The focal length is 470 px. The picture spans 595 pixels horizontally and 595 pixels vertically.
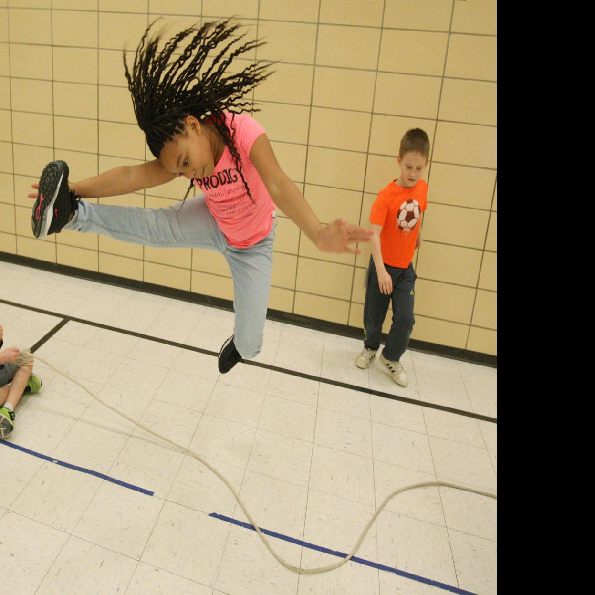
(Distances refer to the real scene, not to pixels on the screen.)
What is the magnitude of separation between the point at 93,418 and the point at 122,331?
84 centimetres

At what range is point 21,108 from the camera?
3361 mm

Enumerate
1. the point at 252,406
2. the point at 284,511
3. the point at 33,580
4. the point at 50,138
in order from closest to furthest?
the point at 33,580 < the point at 284,511 < the point at 252,406 < the point at 50,138

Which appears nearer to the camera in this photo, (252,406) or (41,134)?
(252,406)

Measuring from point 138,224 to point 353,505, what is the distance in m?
1.36

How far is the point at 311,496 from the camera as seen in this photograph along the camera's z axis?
6.31ft

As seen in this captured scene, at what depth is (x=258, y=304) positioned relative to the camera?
1821 mm

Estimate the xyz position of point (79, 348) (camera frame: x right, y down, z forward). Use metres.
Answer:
(-1.25, 0.29, 2.73)

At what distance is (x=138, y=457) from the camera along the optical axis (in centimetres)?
202

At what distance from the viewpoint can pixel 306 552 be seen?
170cm

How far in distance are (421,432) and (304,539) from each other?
882 mm

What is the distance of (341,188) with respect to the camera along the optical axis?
9.59ft

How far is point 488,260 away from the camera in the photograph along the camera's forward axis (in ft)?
9.48

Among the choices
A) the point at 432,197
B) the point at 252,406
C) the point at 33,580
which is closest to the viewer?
the point at 33,580

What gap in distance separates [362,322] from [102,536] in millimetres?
2028

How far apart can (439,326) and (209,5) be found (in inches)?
95.5

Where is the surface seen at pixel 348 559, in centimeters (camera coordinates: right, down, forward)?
(18, 93, 168)

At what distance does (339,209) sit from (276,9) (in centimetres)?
120

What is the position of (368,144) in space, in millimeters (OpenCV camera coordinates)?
(421, -907, 2811)

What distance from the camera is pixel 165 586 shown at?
1532 millimetres

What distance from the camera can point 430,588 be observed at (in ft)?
5.31

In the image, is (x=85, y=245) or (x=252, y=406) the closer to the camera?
(x=252, y=406)

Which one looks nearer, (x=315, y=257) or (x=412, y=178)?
(x=412, y=178)
